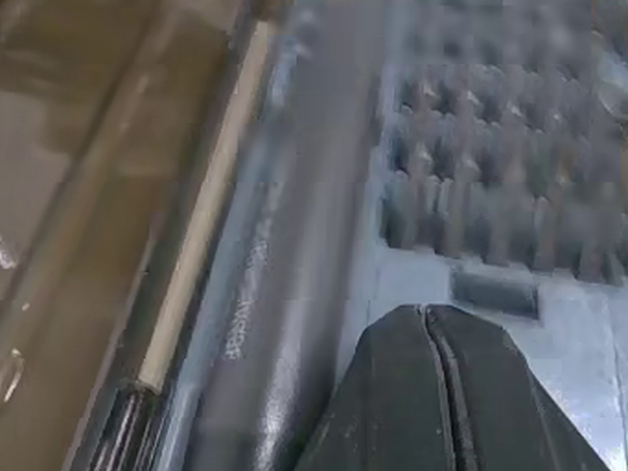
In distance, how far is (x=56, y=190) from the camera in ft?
0.419

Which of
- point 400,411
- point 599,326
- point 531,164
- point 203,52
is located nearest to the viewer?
point 400,411

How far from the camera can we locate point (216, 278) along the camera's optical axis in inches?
3.94

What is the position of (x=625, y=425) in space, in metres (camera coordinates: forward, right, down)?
(0.096, 0.043, 0.026)

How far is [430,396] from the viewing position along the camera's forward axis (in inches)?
2.78

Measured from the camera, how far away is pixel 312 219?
0.355 feet

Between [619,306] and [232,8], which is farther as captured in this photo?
[232,8]

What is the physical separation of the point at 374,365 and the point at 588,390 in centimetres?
3.9

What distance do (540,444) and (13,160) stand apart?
4.13 inches

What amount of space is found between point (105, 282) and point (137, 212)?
15mm

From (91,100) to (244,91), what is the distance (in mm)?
29

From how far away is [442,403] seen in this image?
6.9 cm

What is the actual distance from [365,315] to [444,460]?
4.1cm

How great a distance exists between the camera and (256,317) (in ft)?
0.311

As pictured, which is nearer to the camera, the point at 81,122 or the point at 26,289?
the point at 26,289

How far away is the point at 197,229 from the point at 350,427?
0.203ft

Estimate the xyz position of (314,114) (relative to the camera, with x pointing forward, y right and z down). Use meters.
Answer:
(0.125, 0.000, -0.020)

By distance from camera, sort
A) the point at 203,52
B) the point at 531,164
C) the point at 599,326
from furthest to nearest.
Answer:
the point at 203,52 > the point at 531,164 > the point at 599,326

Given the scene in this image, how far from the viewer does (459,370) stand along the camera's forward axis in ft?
0.244

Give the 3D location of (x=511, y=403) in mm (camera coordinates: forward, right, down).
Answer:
(68, 19, 16)

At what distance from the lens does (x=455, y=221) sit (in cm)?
11.7

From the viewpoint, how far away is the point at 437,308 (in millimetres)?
90

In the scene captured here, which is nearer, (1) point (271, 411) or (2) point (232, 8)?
(1) point (271, 411)
